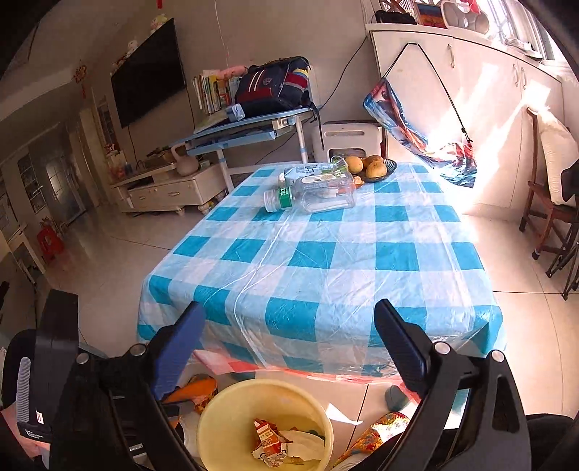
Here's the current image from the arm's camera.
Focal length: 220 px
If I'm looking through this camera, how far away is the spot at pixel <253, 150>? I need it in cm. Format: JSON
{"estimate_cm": 148.1}

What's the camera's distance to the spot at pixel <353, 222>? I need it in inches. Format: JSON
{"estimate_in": 13.5}

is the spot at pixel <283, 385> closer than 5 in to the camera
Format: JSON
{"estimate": false}

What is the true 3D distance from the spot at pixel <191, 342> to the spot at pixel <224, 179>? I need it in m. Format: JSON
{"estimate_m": 1.612}

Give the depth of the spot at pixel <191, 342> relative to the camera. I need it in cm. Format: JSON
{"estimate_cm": 9.0}

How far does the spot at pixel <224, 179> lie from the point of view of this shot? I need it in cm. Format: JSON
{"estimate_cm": 155.2}

